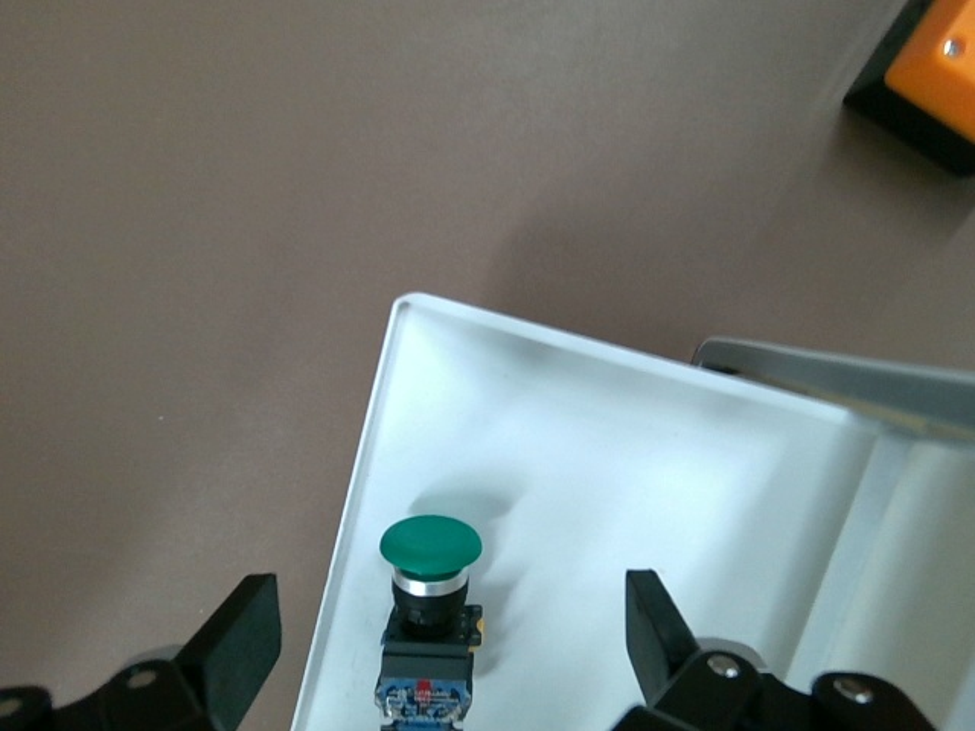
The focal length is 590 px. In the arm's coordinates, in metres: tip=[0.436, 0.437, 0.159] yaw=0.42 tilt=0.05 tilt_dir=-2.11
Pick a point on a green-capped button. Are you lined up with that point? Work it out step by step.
Green-capped button: at (428, 547)
Where the gripper would land: (469, 491)
Error right in the picture ≈ -0.014 m
Error up in the picture ≈ -0.014 m
Picture right, in the arm's axes = (cos(yaw), sin(yaw)) = (cos(0.42), sin(0.42)) = (0.913, 0.408)
Picture up, in the arm's axes = (-sin(yaw), cos(yaw)) = (-0.408, 0.913)
Move = error right * picture right + error up * picture up = -0.014 * (0.913, 0.408) + (-0.014) * (-0.408, 0.913) = (-0.007, -0.018) m
Goal = tip + move = (0.436, 0.437) + (-0.007, -0.018) = (0.429, 0.419) m
Distance to move = sqrt((-0.007)^2 + (-0.018)^2) = 0.019 m
Lined up (within 0.02 m)? 0.019 < 0.02, so yes
